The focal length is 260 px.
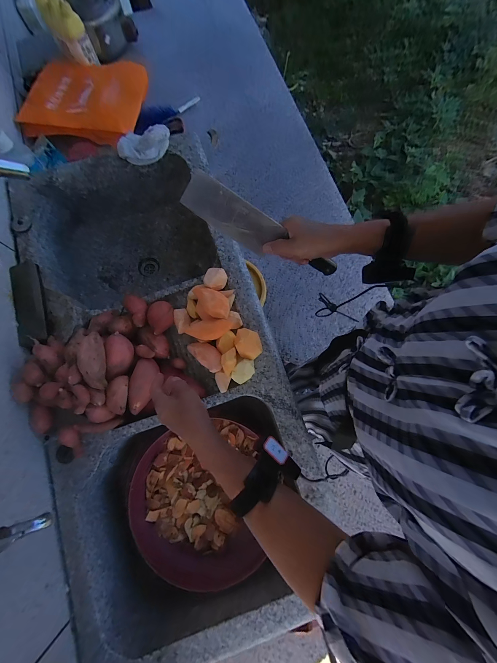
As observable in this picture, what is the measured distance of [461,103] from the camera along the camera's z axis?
1.87 metres

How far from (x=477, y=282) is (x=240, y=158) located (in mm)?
1776

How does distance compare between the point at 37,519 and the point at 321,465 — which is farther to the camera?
the point at 321,465

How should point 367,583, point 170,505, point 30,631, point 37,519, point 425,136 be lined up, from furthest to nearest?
point 425,136 > point 170,505 > point 30,631 > point 37,519 > point 367,583

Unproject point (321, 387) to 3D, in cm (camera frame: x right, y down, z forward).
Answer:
(14.9, 11.7, 52.9)

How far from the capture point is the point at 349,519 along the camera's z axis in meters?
0.49

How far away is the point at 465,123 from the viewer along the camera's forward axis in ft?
6.17

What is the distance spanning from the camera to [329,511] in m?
0.50

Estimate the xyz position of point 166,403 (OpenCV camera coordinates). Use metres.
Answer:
(-0.123, 0.109, 0.381)

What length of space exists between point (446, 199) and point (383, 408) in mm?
2174

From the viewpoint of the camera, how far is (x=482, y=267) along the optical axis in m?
0.19

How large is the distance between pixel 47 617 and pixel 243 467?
474mm

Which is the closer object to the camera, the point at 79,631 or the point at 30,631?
the point at 30,631

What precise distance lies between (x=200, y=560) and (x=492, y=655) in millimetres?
628

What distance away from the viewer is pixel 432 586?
18.1 cm

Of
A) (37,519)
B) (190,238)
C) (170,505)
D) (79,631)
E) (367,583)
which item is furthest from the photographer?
(190,238)

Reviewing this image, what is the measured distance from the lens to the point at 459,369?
0.20 metres

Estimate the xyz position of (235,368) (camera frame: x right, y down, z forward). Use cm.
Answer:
(-2.9, 8.1, 55.3)

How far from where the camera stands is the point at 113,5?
972 mm

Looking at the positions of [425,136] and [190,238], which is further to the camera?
[425,136]

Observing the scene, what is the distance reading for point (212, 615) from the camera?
0.48 meters

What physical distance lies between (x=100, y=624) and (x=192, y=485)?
275mm

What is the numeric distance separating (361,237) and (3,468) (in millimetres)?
707
